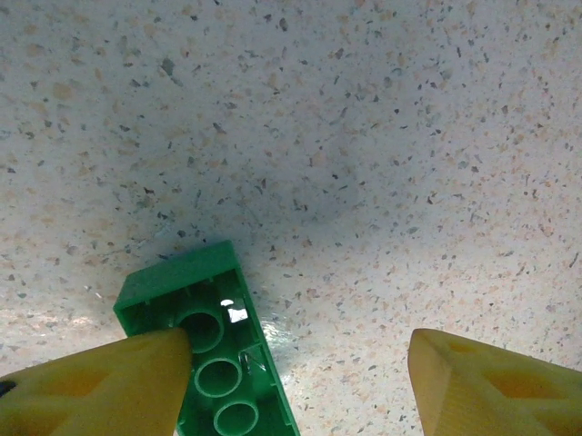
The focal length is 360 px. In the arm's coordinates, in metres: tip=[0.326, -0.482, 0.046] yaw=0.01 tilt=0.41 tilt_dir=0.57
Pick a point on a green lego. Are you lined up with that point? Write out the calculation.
Green lego: at (195, 291)
Going straight down, the gripper lands at: (265, 296)
Error right in the picture ≈ -0.023 m
Error up in the picture ≈ 0.011 m
Picture right, in the arm's axes = (cos(yaw), sin(yaw)) = (cos(0.01), sin(0.01)) = (1.000, 0.010)
Picture up, in the arm's axes = (-sin(yaw), cos(yaw)) = (-0.010, 1.000)
Move = error right × picture right + error up × picture up = -0.023 × (1.000, 0.010) + 0.011 × (-0.010, 1.000) = (-0.023, 0.011) m
Goal = tip + move = (0.326, -0.482) + (-0.023, 0.011) = (0.303, -0.471) m
Distance to move = √((-0.023)² + 0.011²) = 0.025 m
Lined up (within 0.02 m)? 0.025 ≥ 0.02, so no
